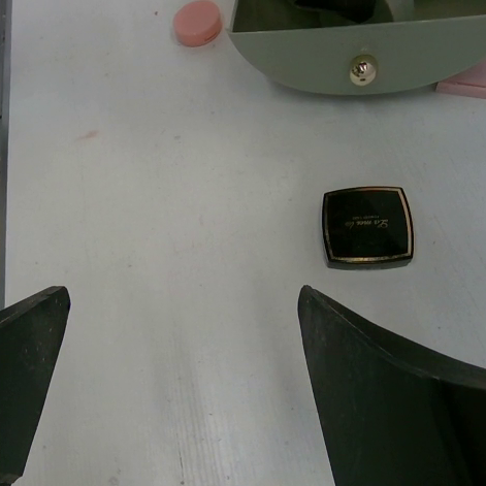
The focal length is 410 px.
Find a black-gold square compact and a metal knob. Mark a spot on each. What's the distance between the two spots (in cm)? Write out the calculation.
Black-gold square compact: pixel (367, 221), depth ≈ 31.8 cm
Metal knob: pixel (365, 66), depth ≈ 32.3 cm
Offset in the image plane ≈ 12.5 cm
Depth offset = 32.3 - 31.8 = 0.5 cm
Distance = √(offset in the image plane² + depth offset²) = √(12.5² + 0.5²) = 12.5 cm
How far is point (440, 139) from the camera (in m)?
0.35
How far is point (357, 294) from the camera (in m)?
0.32
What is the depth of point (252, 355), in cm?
32.1
